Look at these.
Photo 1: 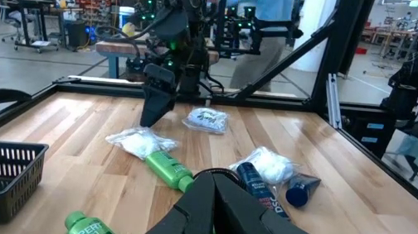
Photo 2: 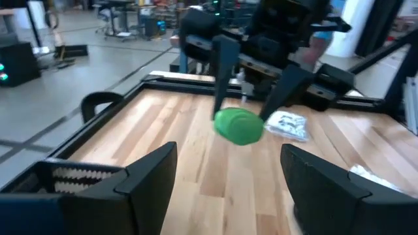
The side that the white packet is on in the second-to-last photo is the left.
